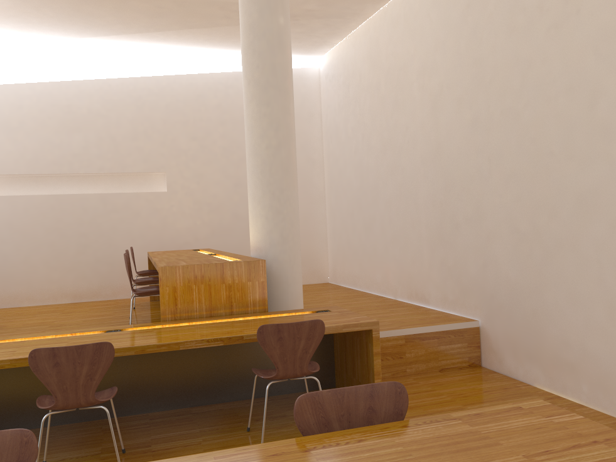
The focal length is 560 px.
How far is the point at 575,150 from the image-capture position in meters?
3.52

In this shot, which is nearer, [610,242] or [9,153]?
[610,242]

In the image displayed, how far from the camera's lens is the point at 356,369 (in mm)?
3753

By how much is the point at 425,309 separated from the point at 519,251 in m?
1.42

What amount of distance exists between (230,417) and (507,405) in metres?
2.21

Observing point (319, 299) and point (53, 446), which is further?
point (319, 299)

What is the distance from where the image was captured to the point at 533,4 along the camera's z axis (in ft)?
12.5

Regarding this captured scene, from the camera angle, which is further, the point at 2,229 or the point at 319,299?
the point at 2,229

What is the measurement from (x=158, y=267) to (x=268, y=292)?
3.38 feet

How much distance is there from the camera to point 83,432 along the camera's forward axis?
135 inches

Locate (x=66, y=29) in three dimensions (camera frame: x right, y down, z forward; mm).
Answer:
(-2787, -2320, 6391)

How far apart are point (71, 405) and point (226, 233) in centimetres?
499

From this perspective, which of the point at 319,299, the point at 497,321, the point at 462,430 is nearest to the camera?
the point at 462,430

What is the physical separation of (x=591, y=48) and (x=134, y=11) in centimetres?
458

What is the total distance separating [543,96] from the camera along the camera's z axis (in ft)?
12.4

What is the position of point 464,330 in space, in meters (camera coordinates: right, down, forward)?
(1.27, 0.81, 4.54)

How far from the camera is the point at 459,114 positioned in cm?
472

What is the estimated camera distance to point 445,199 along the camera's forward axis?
500 centimetres

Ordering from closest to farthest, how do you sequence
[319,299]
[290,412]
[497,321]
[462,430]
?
[462,430]
[290,412]
[497,321]
[319,299]

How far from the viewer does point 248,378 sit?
3.97 m

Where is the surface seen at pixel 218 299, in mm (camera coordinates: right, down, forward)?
(-635, 489, 3959)

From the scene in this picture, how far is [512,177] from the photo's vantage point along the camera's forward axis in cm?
411

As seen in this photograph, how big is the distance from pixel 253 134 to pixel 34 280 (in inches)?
159
